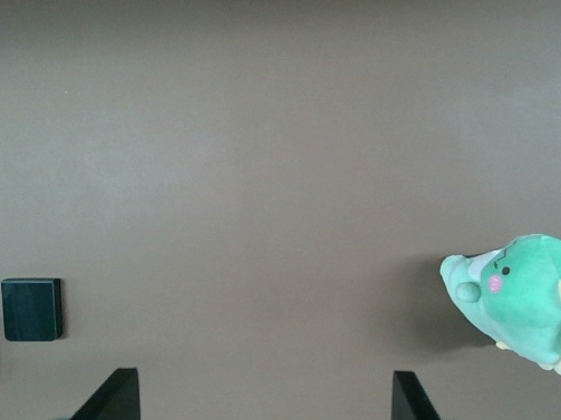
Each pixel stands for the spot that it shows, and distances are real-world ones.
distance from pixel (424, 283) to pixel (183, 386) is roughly 35 centimetres
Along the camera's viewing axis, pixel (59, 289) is 59 centimetres out.
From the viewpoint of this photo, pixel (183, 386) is 58 centimetres away.
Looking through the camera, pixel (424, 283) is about 55 centimetres away.
